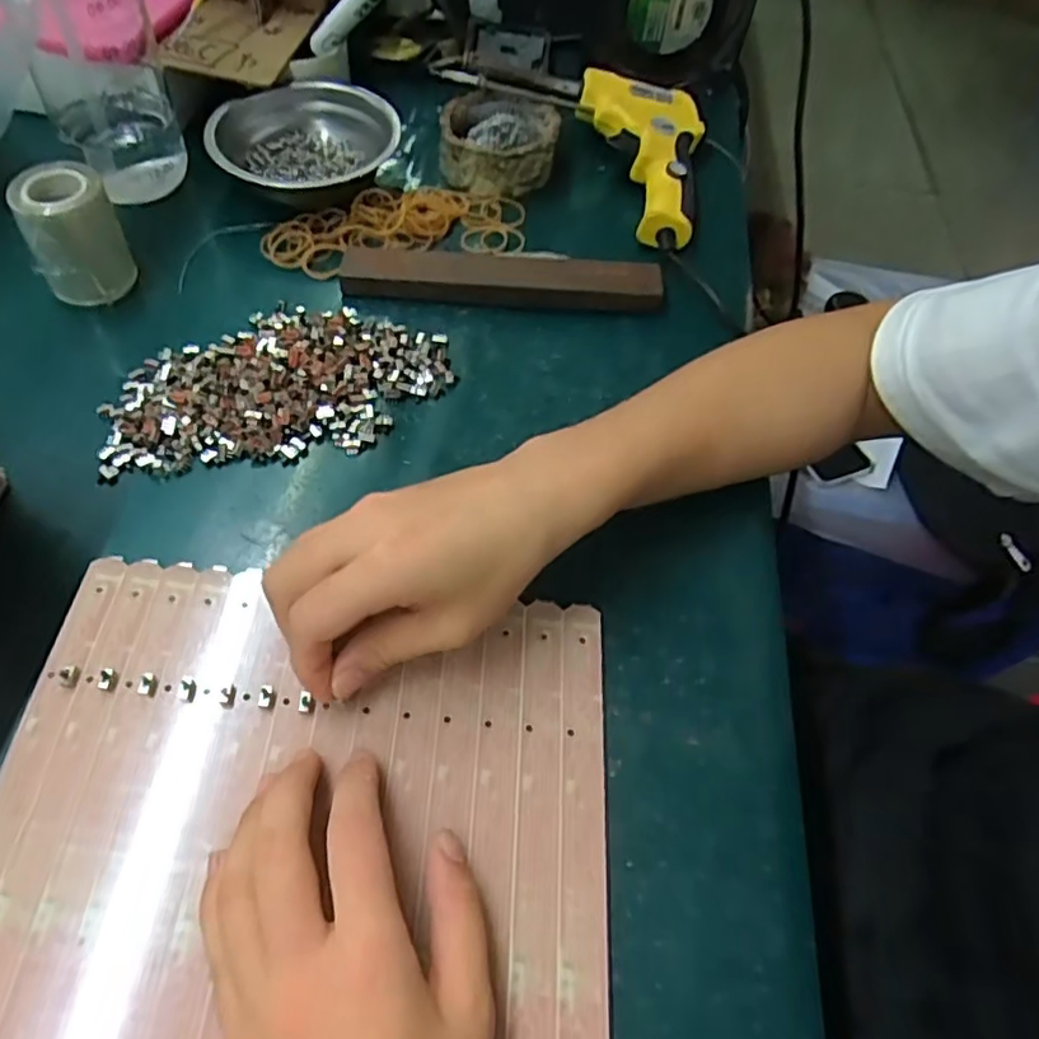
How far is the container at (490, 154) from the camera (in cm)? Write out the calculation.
Opposite edges: (438, 144), (557, 144)
Physical size ≈ 8.4 cm
Apparent size = 557 - 438 = 119 px
Focal length ≈ 730 px
Distance = focal length · physical size / apparent size = 730 · 8.4 / 119 = 51.5 cm
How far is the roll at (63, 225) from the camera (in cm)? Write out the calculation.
Opposite edges: (41, 163), (105, 305)
Physical size ≈ 9.3 cm
Apparent size = √((105 - 41)² + (305 - 163)²) = 156 px
Distance = focal length · physical size / apparent size = 730 · 9.3 / 156 = 43.5 cm
